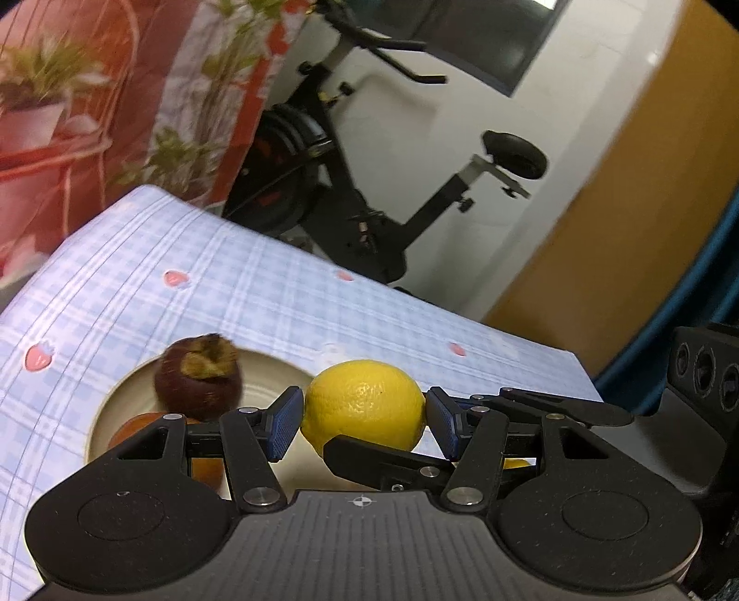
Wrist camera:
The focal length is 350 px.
1. Estimate how far from the lens the spot at (173, 180) is. Round it.
roughly 78 cm
2. How far does the spot at (365, 388) sit from the cream plate seen at (104, 416)? Round it.
roughly 15 cm
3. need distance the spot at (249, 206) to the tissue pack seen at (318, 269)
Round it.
not in view
4. The dark mangosteen — depth? Round it.
roughly 17 cm
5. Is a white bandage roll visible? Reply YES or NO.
NO
6. the spot at (489, 229) vs the spot at (493, 454), which is further away
the spot at (489, 229)
7. Does this frame include the yellow lemon? Reply YES or NO.
YES
